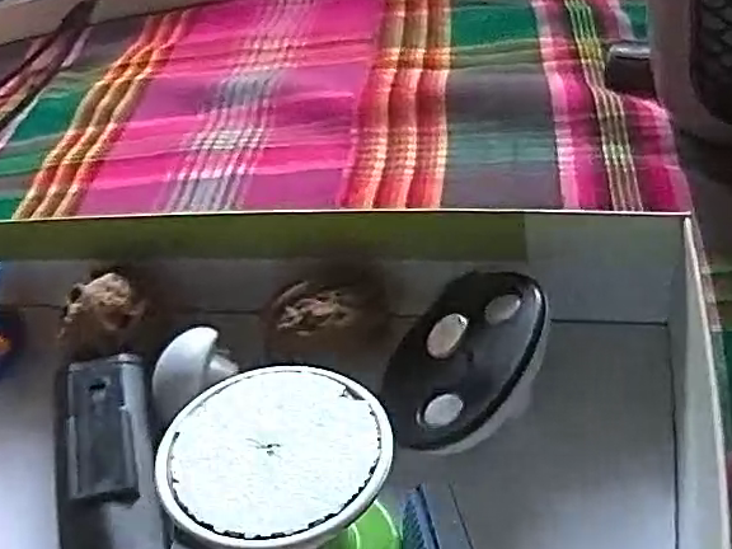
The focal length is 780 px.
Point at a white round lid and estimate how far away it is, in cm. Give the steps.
Position in the image: (277, 455)
Opposite edges: (156, 461), (392, 461)
Size in pixels = 392 - 156 = 236 px
Physical size ≈ 3.3 cm
Depth = focal length * physical size / size in pixels = 780 * 3.3 / 236 = 10.9 cm
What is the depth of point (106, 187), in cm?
27.8
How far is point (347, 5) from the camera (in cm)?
34.8
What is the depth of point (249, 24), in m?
0.355
